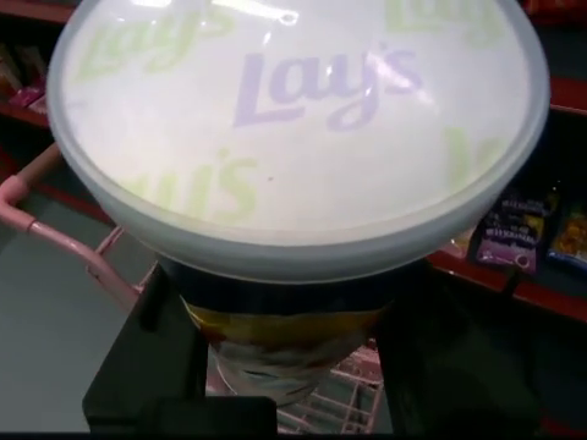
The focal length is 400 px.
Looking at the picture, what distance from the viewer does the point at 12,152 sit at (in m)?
1.917

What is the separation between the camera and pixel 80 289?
1447 millimetres

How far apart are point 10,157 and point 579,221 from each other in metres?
2.281

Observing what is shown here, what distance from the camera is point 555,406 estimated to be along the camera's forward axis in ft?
3.544

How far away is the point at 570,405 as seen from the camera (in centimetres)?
108.1

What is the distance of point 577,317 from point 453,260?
23.7 centimetres

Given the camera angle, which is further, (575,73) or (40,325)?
(40,325)

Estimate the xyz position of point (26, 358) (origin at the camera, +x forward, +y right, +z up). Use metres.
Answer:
(1.285, -0.921, -0.480)

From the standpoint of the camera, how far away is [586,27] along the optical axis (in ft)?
2.226

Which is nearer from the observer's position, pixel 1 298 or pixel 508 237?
pixel 508 237

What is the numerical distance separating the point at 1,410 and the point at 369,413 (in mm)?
1143

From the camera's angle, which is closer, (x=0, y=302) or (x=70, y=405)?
(x=70, y=405)

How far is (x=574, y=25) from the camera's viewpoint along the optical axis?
26.92 inches

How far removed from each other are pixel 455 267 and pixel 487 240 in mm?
92

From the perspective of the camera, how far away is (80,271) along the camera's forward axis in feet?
4.866

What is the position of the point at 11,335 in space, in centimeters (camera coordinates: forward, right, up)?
(134.3, -101.8, -41.9)

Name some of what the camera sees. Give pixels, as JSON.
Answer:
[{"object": "pale translucent plastic lid", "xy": [301, 121]}]

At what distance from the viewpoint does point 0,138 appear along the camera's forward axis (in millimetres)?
1993
